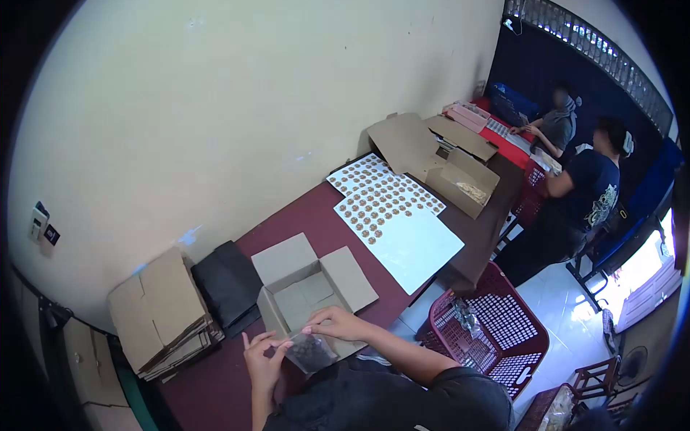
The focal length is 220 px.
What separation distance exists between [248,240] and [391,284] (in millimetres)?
592

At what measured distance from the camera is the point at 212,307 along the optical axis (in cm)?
62.4

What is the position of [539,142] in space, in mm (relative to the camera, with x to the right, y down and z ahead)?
(1685, -651, 1294)

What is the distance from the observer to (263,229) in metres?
0.889

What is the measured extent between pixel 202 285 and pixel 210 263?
10.1 cm

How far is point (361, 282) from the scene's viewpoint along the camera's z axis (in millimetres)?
652

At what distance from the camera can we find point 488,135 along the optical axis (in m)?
1.439

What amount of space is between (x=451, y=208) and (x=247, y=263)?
35.05 inches

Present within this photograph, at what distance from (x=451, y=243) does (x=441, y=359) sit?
534 mm

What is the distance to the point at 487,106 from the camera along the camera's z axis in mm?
1787

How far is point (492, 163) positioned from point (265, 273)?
4.695 ft

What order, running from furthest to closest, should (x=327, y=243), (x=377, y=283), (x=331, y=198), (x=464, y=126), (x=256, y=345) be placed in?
(x=464, y=126) → (x=331, y=198) → (x=327, y=243) → (x=377, y=283) → (x=256, y=345)

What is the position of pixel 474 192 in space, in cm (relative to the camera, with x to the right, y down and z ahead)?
(63.2, -11.5, 95.6)

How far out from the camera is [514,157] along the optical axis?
1267 mm

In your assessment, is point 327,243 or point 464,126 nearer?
point 327,243

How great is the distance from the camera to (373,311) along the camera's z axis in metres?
0.685

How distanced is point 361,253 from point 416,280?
0.228 meters

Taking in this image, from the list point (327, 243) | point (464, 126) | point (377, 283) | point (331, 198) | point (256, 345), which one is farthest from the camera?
point (464, 126)

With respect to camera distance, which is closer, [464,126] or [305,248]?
[305,248]

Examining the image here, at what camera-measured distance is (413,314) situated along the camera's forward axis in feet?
4.508

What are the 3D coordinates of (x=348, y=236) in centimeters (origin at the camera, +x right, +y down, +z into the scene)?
(1.2, 8.3, 86.6)

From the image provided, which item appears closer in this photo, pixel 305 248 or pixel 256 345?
pixel 256 345

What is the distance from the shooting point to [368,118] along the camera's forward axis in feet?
3.552
